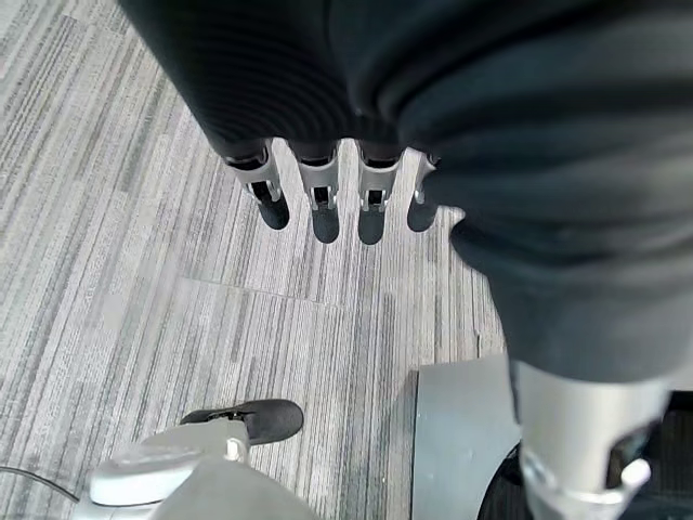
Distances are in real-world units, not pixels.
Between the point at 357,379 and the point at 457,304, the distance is 10 inches.
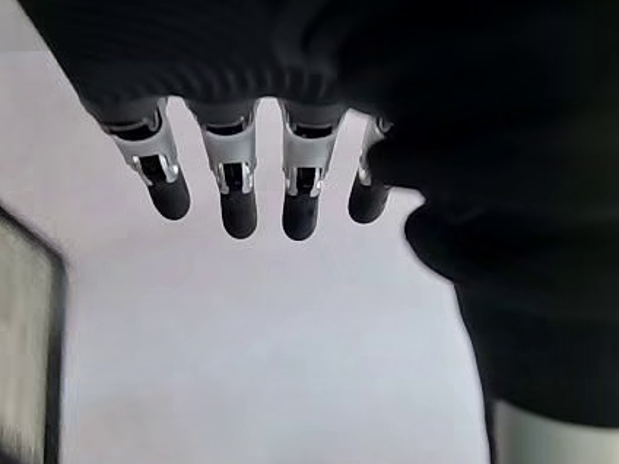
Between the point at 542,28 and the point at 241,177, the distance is 5 inches.
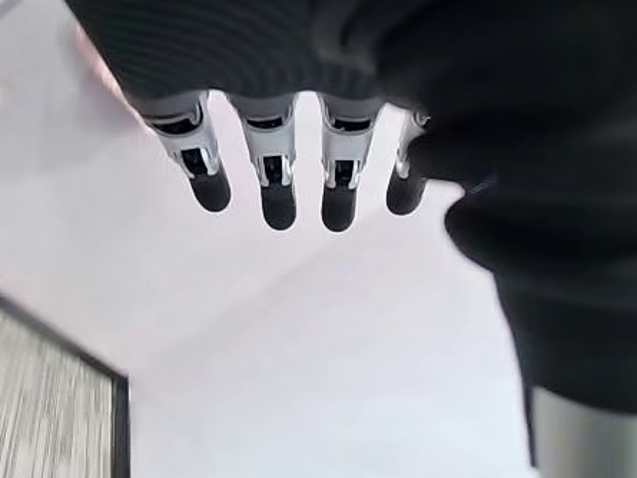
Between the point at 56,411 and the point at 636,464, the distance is 38 inches.
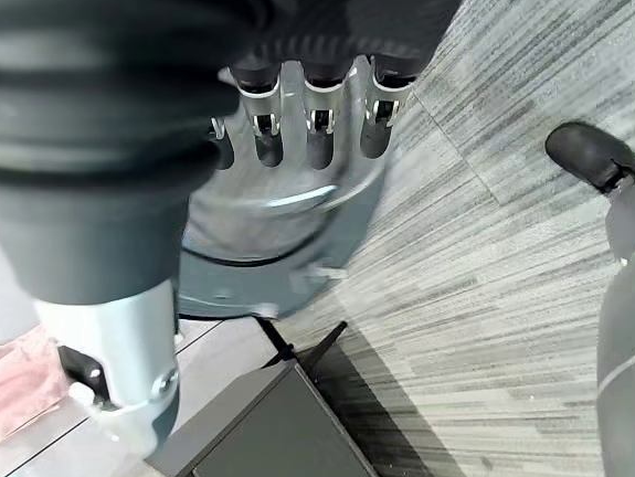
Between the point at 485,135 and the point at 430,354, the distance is 21 inches.
